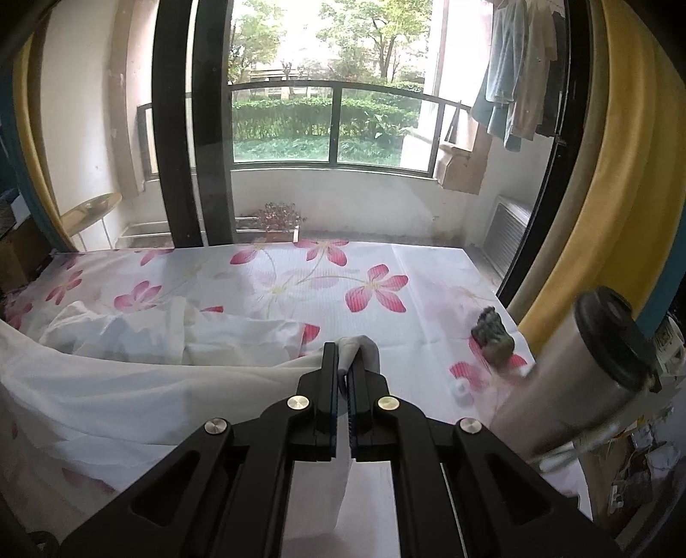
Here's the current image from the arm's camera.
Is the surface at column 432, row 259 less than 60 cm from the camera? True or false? True
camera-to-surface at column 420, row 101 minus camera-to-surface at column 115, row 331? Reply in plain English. The front-to-back separation from the surface at column 115, row 331 back to the surface at column 420, row 101 is 118 cm.
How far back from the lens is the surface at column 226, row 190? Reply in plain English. The surface at column 226, row 190 is at a depth of 43 cm.
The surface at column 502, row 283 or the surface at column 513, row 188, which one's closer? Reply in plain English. Between the surface at column 513, row 188 and the surface at column 502, row 283, the one that comes first in depth is the surface at column 502, row 283.
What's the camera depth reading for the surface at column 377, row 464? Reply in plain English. The range from the camera to the surface at column 377, row 464 is 18 cm.
